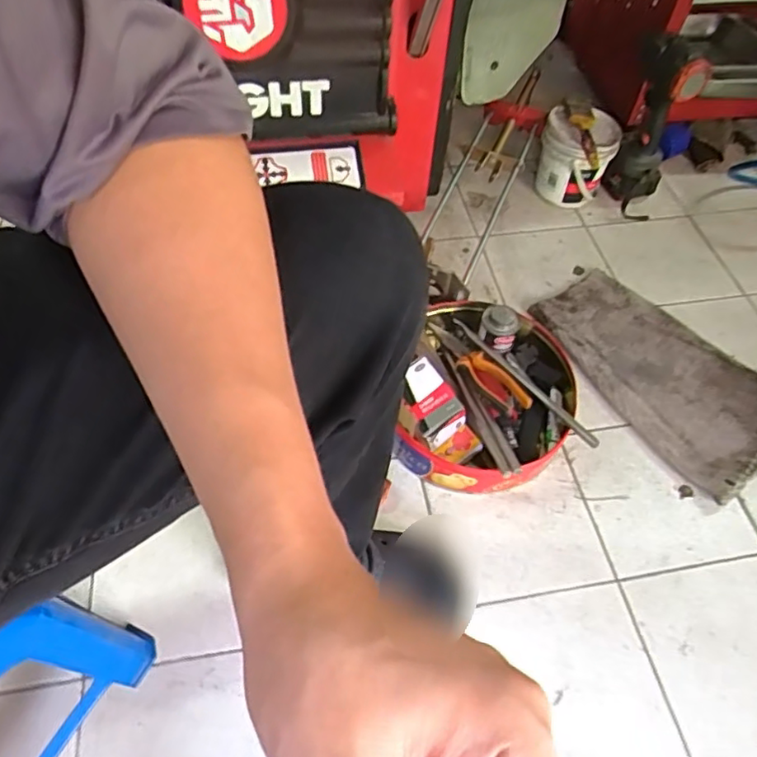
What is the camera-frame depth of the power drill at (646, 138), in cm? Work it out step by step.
Edges: (678, 35), (623, 215)
Actual size across the line of sight ≈ 31.7 cm
Size in pixels = sqrt((678 - 623)^2 + (215 - 35)^2) = 188 px
Focal length ≈ 600 px
Depth = focal length * actual size / size in pixels = 600 * 31.7 / 188 = 101.2 cm
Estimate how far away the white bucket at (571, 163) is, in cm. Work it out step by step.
Edges: (591, 107), (559, 207)
Actual size across the line of sight ≈ 18.4 cm
Size in pixels = sqrt((591 - 559)^2 + (207 - 107)^2) = 105 px
Depth = focal length * actual size / size in pixels = 600 * 18.4 / 105 = 105.1 cm
